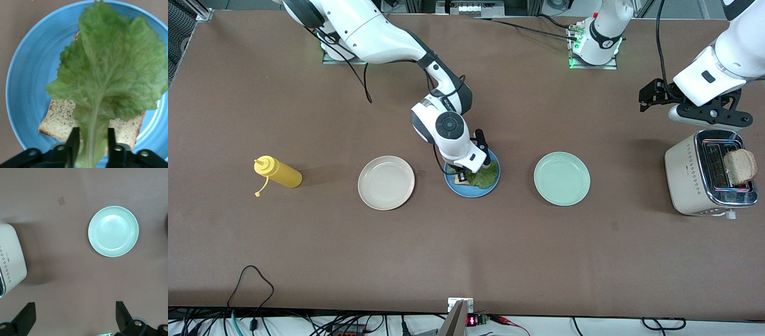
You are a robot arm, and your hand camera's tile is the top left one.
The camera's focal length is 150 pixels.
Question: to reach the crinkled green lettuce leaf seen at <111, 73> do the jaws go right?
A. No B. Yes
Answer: B.

